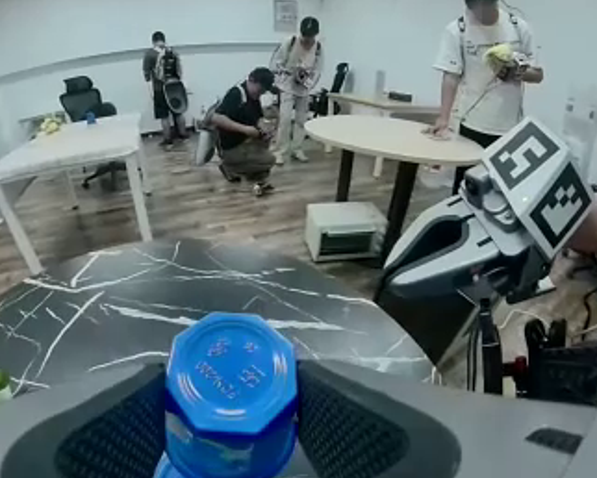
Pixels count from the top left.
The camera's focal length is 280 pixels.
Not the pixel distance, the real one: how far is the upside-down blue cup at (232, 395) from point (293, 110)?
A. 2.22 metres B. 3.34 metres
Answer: B
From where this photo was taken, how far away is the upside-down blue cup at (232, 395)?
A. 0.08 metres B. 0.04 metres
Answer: A
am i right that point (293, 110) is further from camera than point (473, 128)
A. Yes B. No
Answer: A
